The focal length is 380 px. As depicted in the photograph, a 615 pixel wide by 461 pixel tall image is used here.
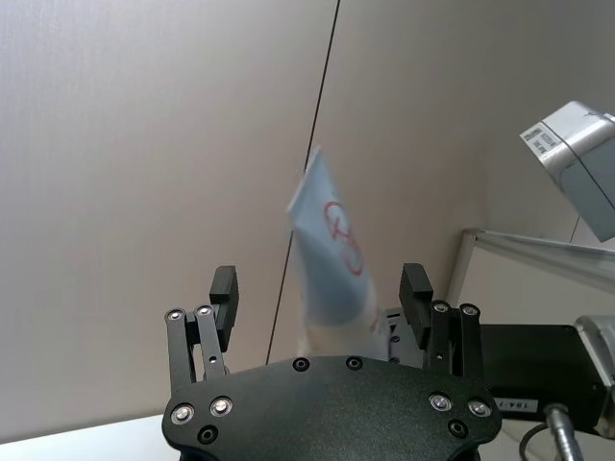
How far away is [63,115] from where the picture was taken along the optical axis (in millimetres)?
424

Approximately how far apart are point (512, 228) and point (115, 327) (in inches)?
37.89

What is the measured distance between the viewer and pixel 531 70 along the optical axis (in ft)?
2.706

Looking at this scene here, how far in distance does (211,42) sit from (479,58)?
0.533 metres

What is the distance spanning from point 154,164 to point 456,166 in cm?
60.5

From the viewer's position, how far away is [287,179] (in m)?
0.597

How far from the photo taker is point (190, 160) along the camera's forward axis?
0.511m

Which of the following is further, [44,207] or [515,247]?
[515,247]

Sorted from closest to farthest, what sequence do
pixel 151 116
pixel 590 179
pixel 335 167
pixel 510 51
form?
1. pixel 590 179
2. pixel 151 116
3. pixel 335 167
4. pixel 510 51

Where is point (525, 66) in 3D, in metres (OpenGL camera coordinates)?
(0.471, 0.356, -0.807)

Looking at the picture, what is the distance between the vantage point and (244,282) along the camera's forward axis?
1.985 feet

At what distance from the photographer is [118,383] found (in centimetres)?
54.3

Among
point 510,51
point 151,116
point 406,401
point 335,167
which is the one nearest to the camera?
point 406,401

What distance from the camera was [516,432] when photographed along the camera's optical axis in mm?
787

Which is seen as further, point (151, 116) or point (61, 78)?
point (151, 116)

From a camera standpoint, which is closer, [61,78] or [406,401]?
[406,401]

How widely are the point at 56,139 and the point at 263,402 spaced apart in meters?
0.444

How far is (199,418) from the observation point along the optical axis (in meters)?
0.109

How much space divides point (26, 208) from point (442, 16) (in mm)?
694

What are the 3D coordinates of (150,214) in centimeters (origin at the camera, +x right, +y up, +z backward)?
(-20.7, 2.3, -49.9)

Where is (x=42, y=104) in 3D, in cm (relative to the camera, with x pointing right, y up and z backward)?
(-29.0, 14.0, -41.1)

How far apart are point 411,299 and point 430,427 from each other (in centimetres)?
7.1

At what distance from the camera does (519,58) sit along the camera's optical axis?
79.0cm
